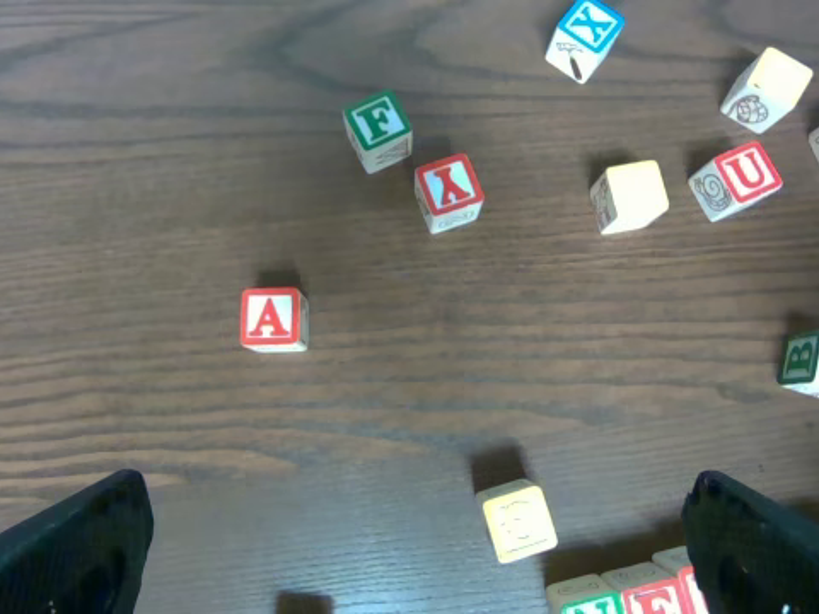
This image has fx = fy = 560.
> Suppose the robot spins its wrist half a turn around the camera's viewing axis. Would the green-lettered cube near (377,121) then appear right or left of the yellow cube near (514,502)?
right
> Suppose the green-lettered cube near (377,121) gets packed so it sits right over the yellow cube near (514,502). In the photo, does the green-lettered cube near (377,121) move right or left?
right
